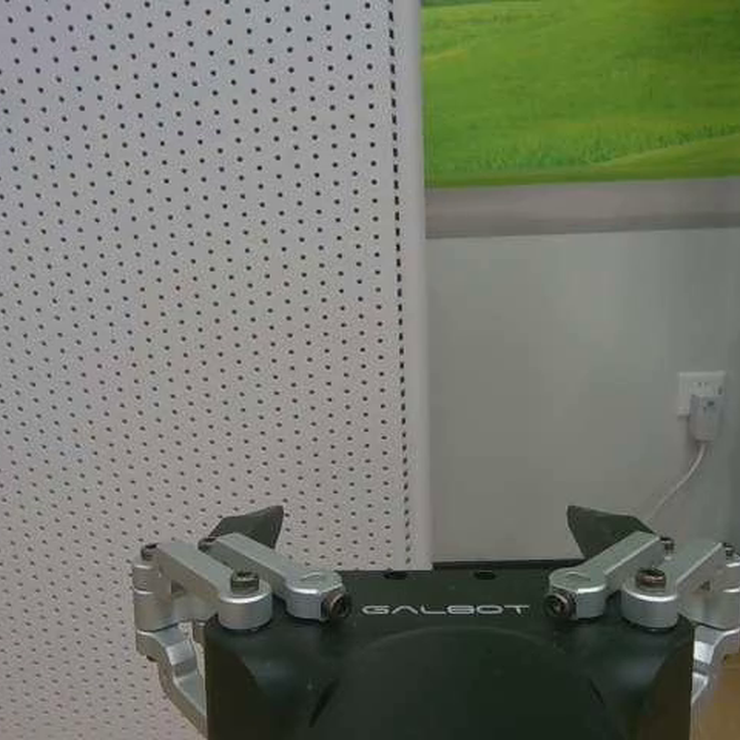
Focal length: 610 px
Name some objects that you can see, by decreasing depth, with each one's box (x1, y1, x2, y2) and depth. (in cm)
white wall socket: [677, 372, 726, 416]; 110.3 cm
white power plug: [688, 392, 723, 442]; 108.4 cm

